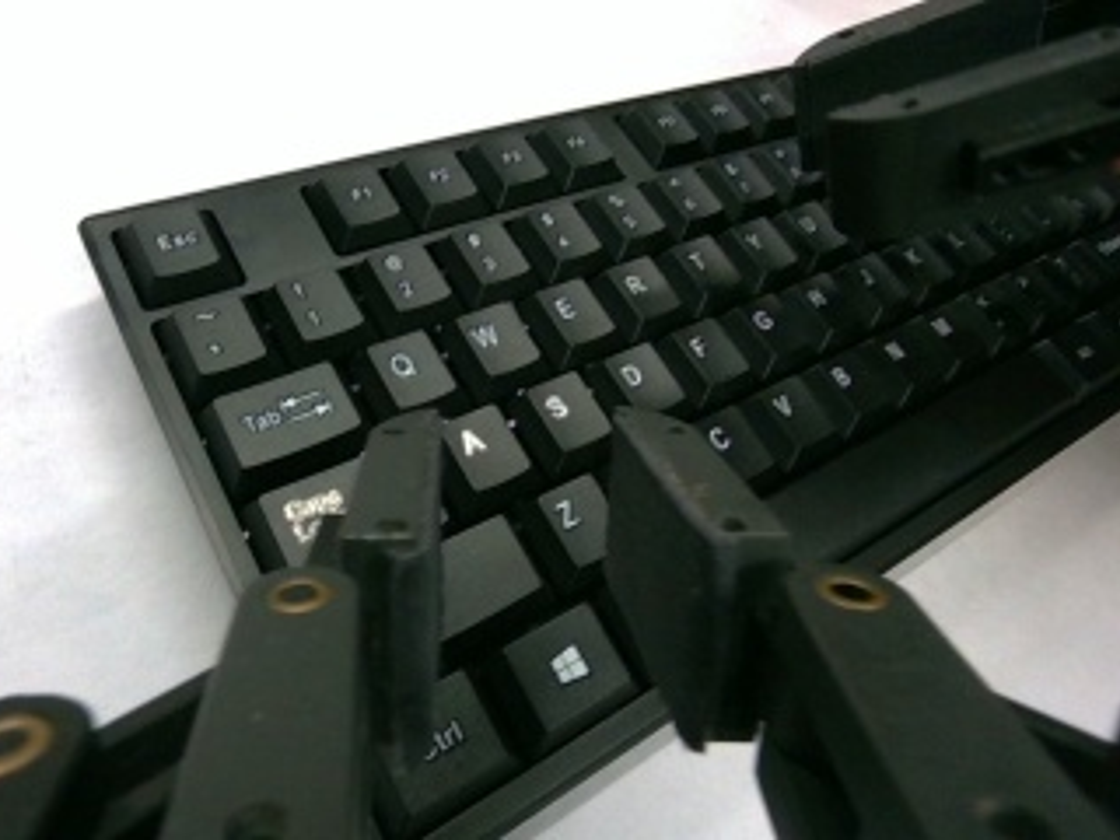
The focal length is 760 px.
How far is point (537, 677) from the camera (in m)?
0.115
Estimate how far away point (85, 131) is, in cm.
17.2
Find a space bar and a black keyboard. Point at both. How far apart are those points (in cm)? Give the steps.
Space bar: at (859, 495), depth ~ 14.8 cm
Black keyboard: at (540, 271), depth ~ 15.7 cm
Difference in the image plane ~ 7.7 cm
Depth difference = 15.7 - 14.8 = 0.9 cm
Distance = sqrt(difference in the image plane**2 + depth difference**2) = sqrt(7.7**2 + 0.9**2) = 7.8 cm
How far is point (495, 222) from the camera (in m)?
0.161
